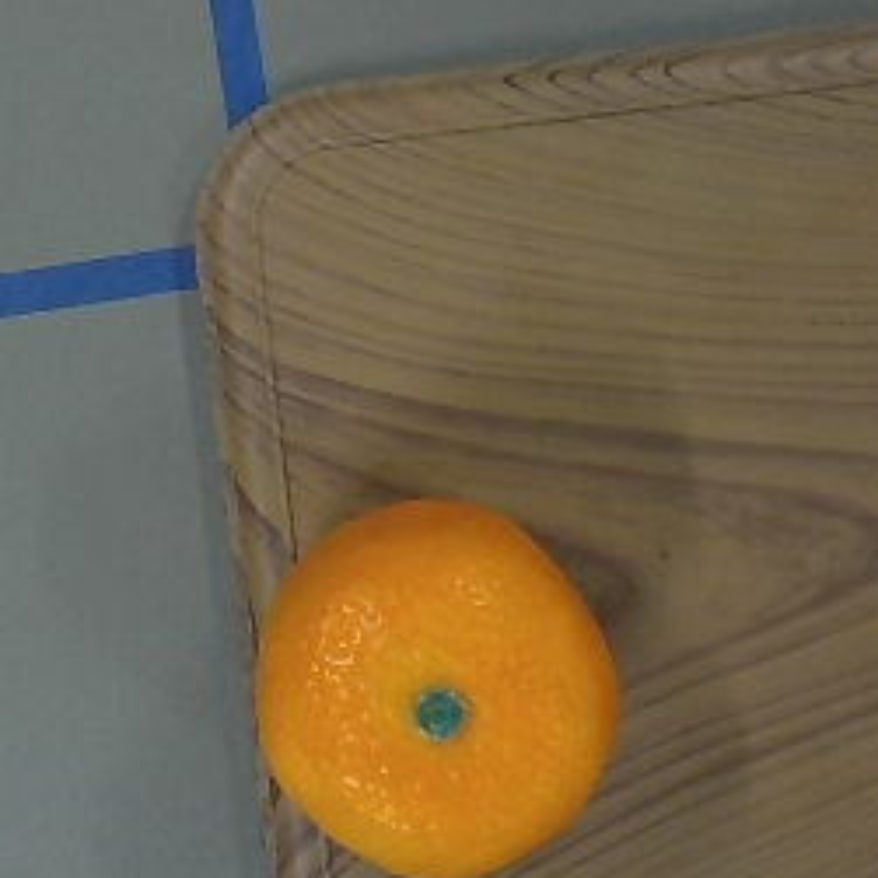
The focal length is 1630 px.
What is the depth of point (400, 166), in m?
0.352
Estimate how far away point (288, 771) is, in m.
0.306
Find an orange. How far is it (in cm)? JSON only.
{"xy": [435, 676], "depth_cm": 29.7}
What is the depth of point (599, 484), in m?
0.349
